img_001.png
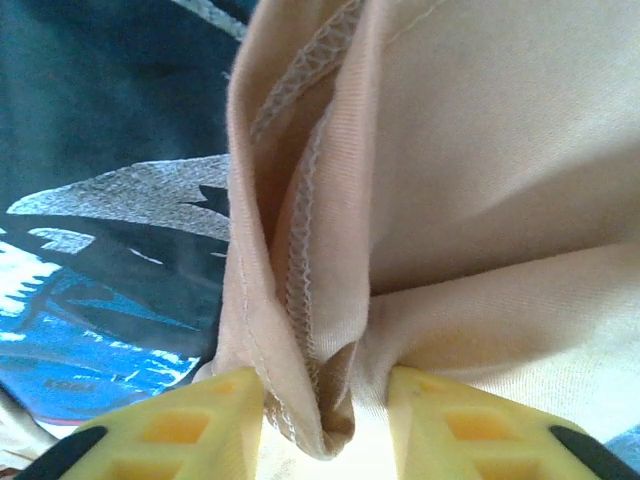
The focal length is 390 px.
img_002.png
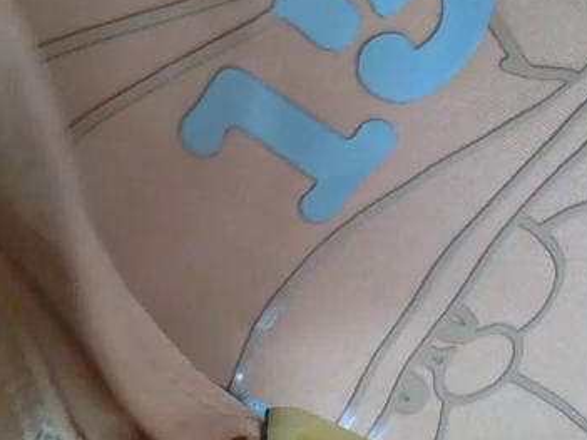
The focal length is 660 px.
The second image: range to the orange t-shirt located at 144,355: 0.087 m.
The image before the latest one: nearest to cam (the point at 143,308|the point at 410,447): The point at 410,447.
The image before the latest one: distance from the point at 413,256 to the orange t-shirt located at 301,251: 0.029 m.
